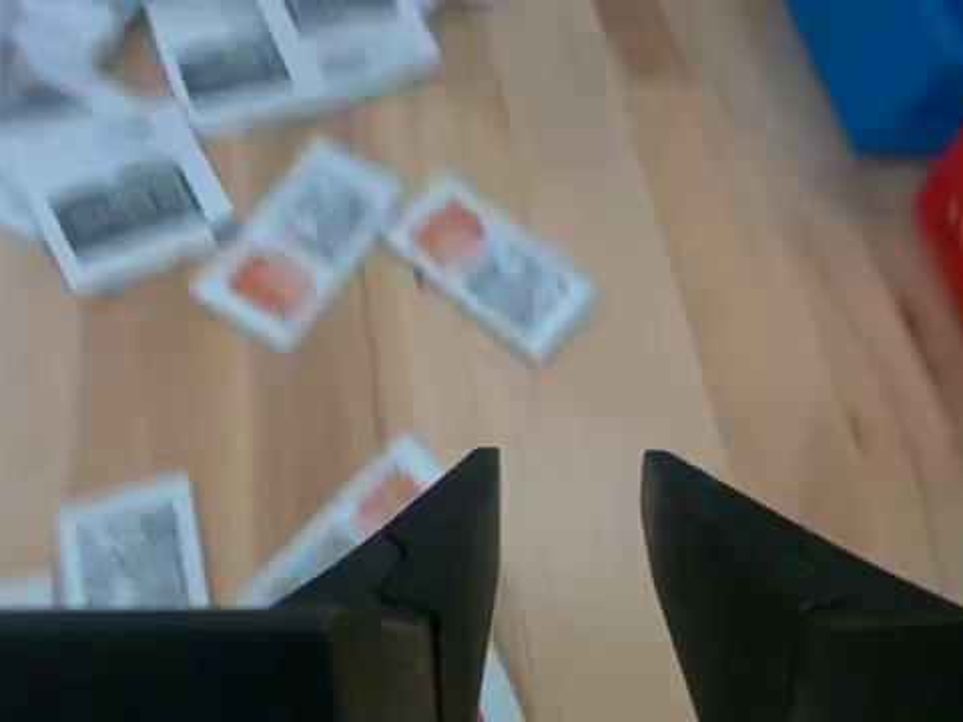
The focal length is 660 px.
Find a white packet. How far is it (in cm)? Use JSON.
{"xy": [271, 283], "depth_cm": 19.0}
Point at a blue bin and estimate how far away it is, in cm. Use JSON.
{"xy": [907, 53], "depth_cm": 20.3}
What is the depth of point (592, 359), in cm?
19.6
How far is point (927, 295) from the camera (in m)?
0.22
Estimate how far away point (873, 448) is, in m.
0.20
